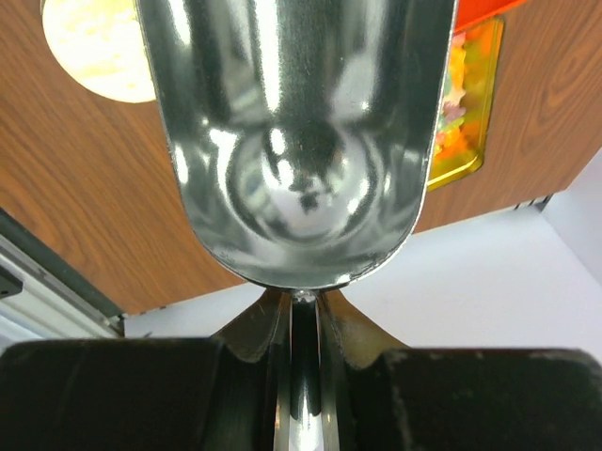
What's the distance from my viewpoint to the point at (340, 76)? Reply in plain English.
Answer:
Judging by eye, the point at (340, 76) is 75 millimeters from the camera.
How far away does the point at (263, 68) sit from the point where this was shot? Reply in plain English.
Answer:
The depth of the point at (263, 68) is 74 millimeters.
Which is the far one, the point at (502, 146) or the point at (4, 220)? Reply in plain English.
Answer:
Checking the point at (502, 146) against the point at (4, 220), the farther from the camera turns out to be the point at (502, 146).
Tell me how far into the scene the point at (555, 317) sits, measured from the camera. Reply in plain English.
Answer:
The depth at the point at (555, 317) is 554 millimeters.
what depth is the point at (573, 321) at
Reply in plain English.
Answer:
The point at (573, 321) is at a depth of 549 millimeters.
